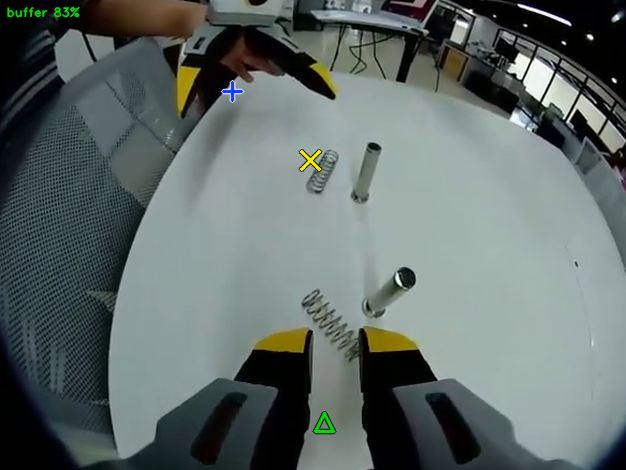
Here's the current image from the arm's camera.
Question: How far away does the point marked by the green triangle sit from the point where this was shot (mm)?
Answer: 104 mm

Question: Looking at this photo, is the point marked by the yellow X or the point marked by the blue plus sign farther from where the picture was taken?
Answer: the point marked by the blue plus sign

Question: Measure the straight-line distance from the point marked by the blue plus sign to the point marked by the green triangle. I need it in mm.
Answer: 478 mm

